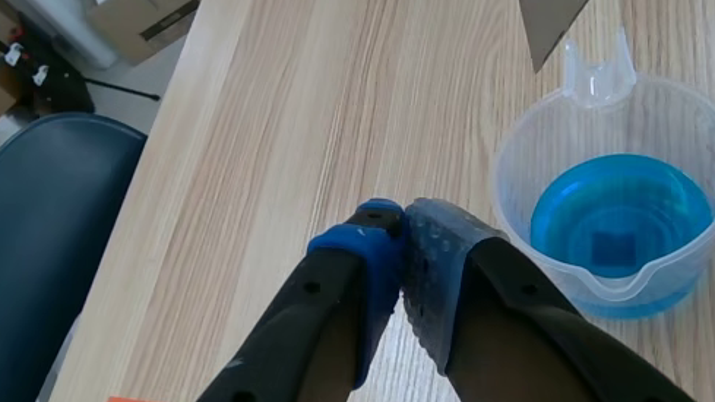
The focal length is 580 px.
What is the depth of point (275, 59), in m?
0.496
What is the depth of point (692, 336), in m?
0.262
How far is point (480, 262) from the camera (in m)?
0.099
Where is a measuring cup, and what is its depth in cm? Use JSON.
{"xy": [611, 111], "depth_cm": 25.1}
